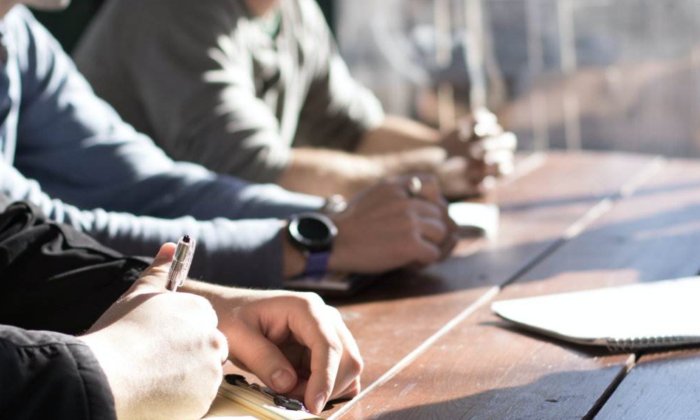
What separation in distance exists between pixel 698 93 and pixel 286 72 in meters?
2.40

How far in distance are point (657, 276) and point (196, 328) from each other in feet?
2.26

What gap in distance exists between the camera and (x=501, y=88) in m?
4.30

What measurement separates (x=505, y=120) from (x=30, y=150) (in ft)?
10.2

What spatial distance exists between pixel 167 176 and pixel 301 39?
0.86m

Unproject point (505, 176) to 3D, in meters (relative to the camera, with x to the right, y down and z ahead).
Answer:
(0.33, -0.07, 1.93)

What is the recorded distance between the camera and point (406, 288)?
45.6 inches

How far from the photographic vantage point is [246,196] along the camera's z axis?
1.41 meters

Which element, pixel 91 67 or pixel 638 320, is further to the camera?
pixel 91 67

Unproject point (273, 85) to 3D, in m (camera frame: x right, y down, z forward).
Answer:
(-0.17, -0.29, 2.13)

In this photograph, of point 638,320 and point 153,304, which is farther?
point 638,320

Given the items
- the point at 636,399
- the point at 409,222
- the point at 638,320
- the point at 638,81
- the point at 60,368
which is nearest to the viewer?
the point at 60,368

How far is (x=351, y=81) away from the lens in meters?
2.39

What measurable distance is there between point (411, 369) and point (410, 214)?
391 mm

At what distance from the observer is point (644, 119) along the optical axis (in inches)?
159

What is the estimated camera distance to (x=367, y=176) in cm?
180

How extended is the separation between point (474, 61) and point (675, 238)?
9.87 feet

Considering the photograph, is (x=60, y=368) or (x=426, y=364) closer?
(x=60, y=368)

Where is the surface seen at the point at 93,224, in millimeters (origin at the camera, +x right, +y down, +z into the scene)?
(-321, 17, 1180)

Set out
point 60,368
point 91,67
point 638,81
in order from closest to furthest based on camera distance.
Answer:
1. point 60,368
2. point 91,67
3. point 638,81

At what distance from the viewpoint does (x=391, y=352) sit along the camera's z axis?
0.91 metres

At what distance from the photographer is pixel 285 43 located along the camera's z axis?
2159 mm

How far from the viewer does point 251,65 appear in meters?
2.01
